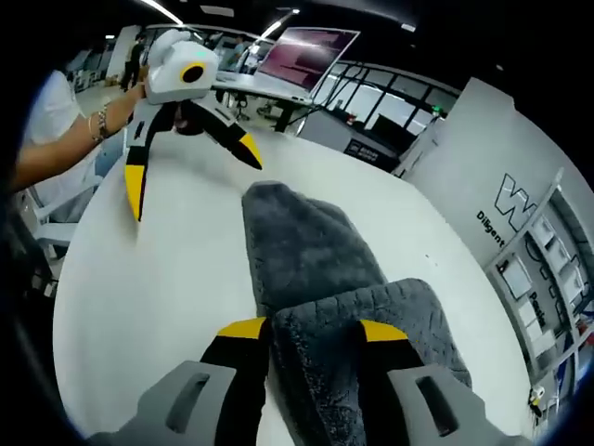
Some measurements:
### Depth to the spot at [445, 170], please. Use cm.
202.3 centimeters

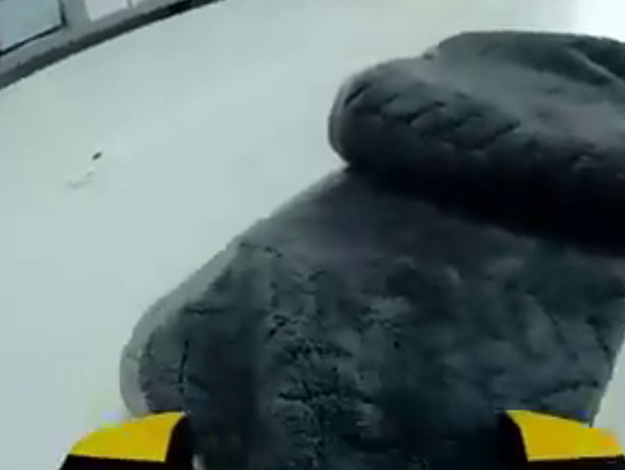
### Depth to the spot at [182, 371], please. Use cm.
15.9 centimeters

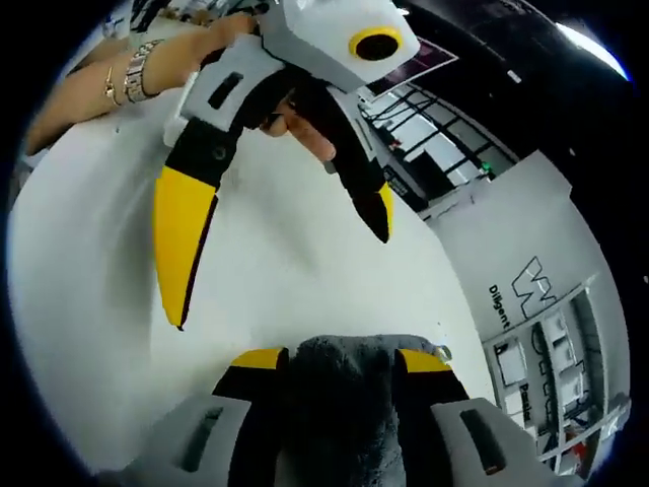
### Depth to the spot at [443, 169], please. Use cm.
337.1 centimeters

